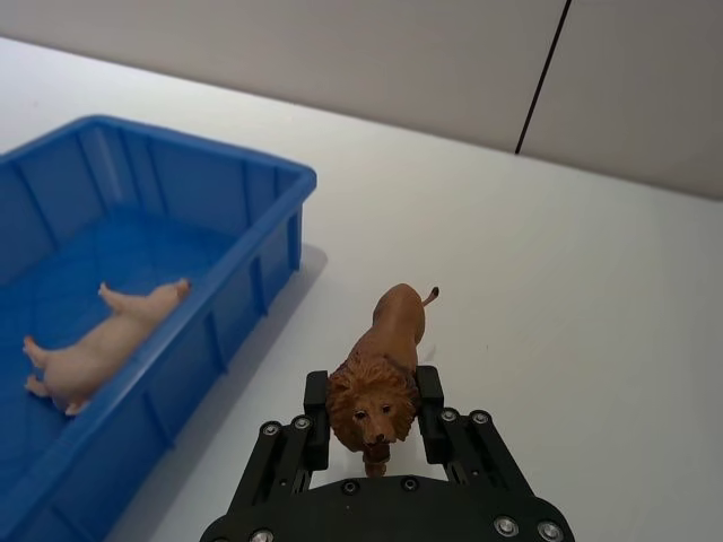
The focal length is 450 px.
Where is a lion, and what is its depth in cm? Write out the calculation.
Location: (386, 353)
Edges: (335, 370), (415, 384)
Size in pixels = sqrt((415 - 335)^2 + (384 - 370)^2) = 81 px
Real size: about 2.9 cm
Depth = focal length * real size / size in pixels = 450 * 2.9 / 81 = 16.1 cm
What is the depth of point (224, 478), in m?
0.207
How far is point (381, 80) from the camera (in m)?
0.486
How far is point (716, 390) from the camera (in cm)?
26.7
